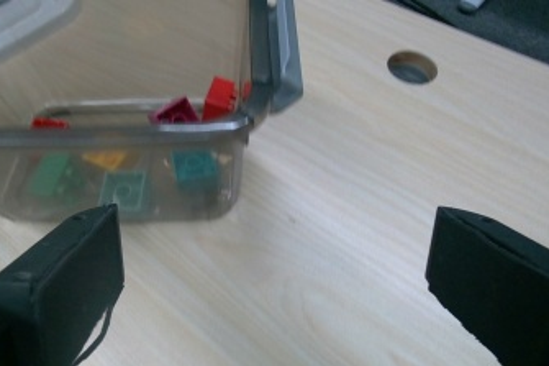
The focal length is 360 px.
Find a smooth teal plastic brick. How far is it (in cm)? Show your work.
Position in the image: (195, 164)
Edges: (174, 171), (218, 171)
Apparent span = 218 - 174 = 44 px
Real span ≈ 2.5 cm
Depth = focal length * real span / apparent span = 360 * 2.5 / 44 = 20.5 cm
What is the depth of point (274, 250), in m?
0.27
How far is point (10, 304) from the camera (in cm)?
5.9
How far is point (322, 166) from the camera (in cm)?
30.7
